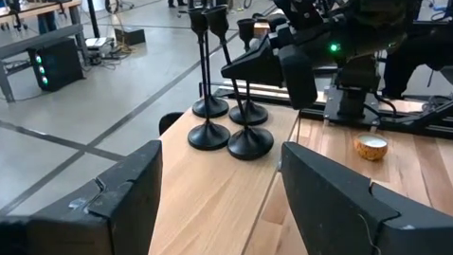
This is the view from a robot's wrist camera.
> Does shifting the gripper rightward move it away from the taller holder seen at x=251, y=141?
No
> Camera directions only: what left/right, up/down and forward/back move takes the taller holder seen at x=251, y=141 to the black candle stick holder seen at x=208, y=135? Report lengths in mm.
Left 62 mm / up 7 mm / forward 30 mm
